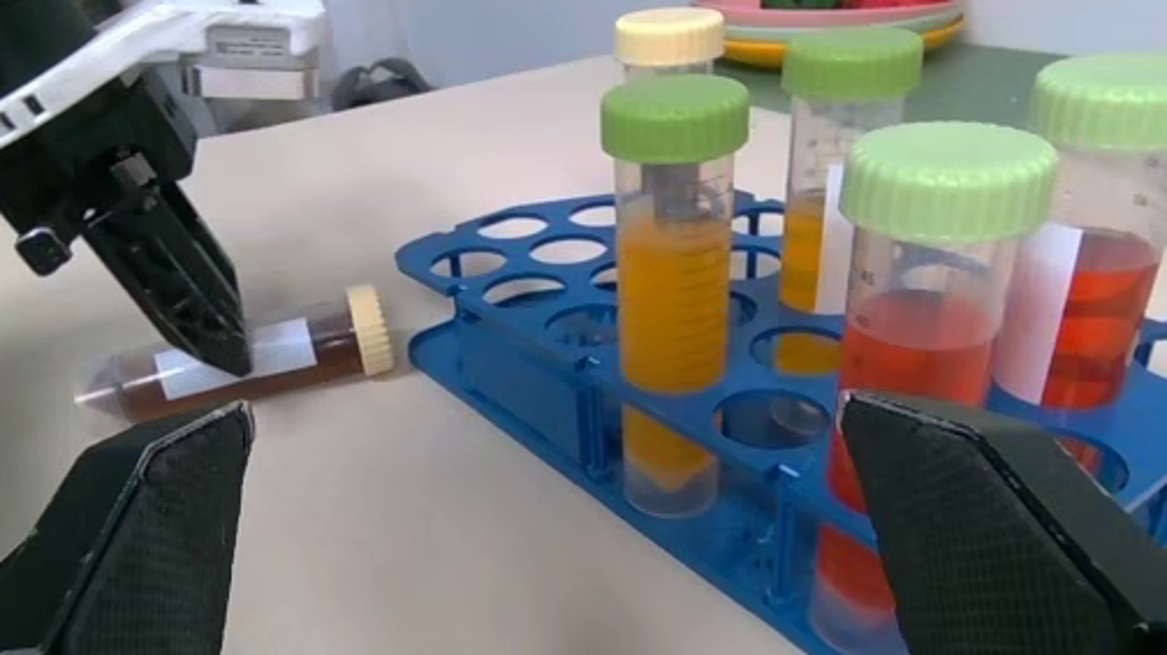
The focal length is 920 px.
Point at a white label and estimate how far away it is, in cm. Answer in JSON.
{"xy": [1050, 255], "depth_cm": 19.7}
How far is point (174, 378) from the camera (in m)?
0.319
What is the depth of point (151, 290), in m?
0.292
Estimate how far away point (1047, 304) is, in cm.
20.2
